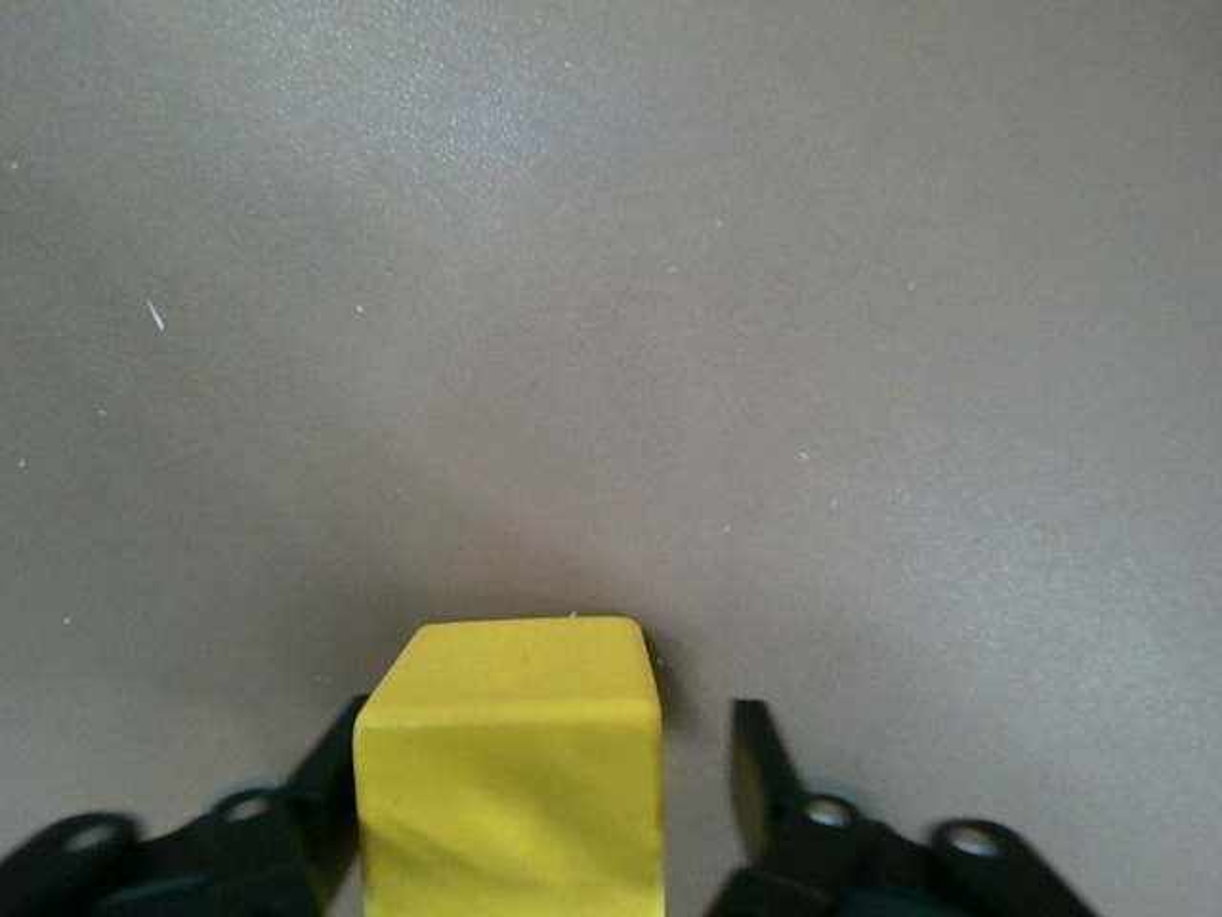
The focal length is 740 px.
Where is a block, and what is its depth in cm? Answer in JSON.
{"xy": [506, 744], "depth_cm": 10.9}
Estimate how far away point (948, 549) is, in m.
0.165
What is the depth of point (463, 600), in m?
0.160
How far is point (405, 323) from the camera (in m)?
0.155
